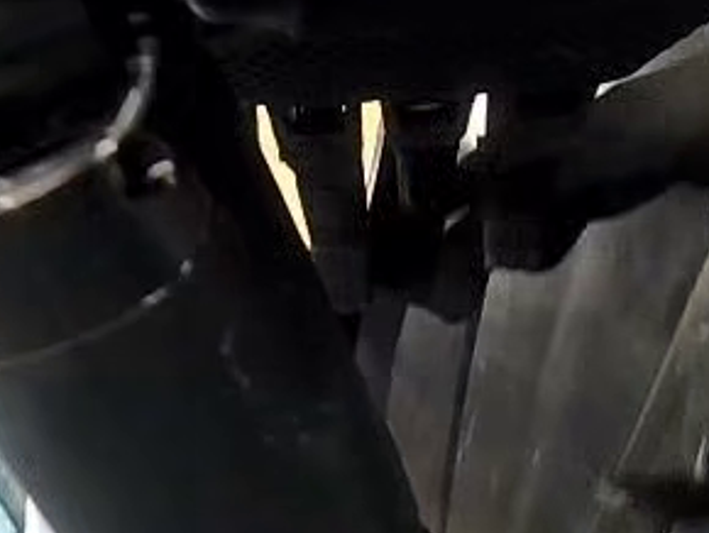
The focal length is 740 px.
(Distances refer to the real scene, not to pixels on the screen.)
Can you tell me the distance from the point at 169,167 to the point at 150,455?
2.3 centimetres

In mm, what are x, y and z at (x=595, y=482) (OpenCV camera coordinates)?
(44, 40, 133)

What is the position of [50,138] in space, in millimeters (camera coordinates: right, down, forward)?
(-22, -9, 56)

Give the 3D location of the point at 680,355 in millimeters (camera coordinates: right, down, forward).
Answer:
(52, 14, 119)

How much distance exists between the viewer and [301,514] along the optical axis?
0.207 ft

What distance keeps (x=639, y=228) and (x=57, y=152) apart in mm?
107

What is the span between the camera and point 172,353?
0.056m

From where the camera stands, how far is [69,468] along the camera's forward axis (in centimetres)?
5.8

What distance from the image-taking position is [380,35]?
0.062m

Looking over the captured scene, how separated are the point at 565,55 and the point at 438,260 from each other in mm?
74

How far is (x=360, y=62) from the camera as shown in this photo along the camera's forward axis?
68mm

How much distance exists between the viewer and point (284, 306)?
0.061 m

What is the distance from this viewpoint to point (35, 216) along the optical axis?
0.050m

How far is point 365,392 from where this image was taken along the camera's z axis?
0.070 metres

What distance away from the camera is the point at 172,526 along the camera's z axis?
60 mm
